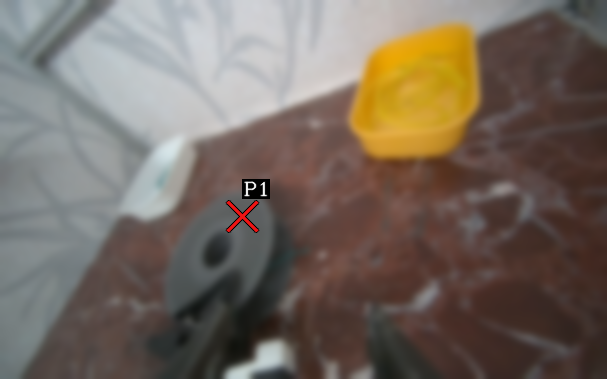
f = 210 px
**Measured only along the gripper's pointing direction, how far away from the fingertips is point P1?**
0.224 m.

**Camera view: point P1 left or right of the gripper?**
Left.

